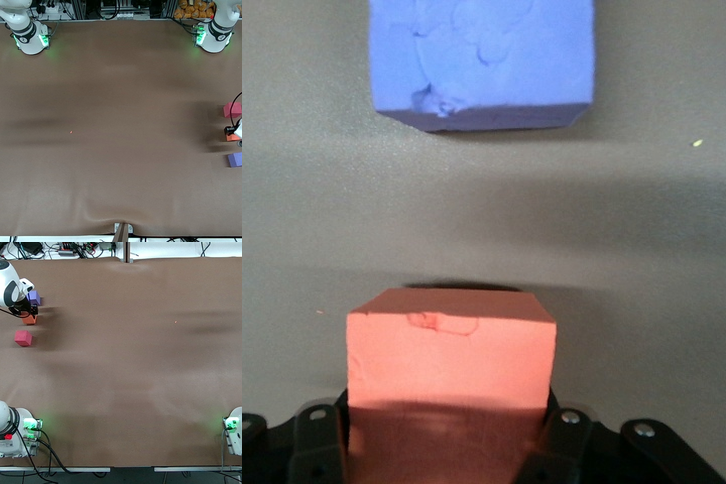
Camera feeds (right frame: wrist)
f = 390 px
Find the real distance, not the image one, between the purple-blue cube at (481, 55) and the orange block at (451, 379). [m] around 0.095 m
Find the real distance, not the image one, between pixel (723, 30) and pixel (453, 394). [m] around 0.165 m
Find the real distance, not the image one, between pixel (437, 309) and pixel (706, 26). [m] around 0.146 m
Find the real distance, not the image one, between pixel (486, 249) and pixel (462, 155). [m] around 0.042 m
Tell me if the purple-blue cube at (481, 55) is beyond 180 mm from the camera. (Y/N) N
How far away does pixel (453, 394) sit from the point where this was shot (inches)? around 4.9 in
